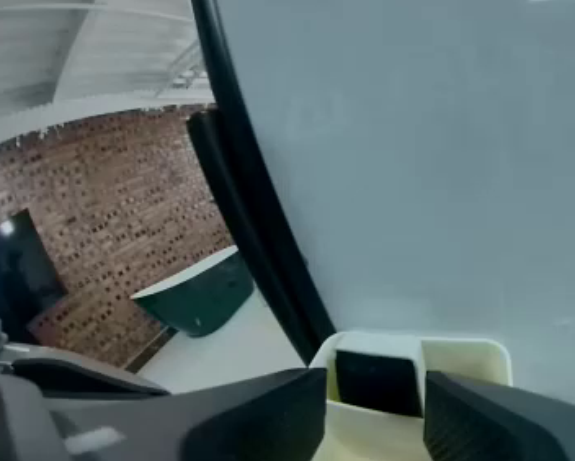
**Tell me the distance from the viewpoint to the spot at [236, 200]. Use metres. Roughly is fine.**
It's roughly 0.15 metres from the lens.

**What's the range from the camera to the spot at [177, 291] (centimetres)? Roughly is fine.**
Approximately 225 centimetres.

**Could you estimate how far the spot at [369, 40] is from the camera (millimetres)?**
I'd say 79 millimetres.

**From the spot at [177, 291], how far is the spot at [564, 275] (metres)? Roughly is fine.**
approx 2.52 metres

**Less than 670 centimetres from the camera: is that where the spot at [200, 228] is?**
yes

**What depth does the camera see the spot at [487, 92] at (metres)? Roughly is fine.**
The spot at [487, 92] sits about 0.06 metres away.

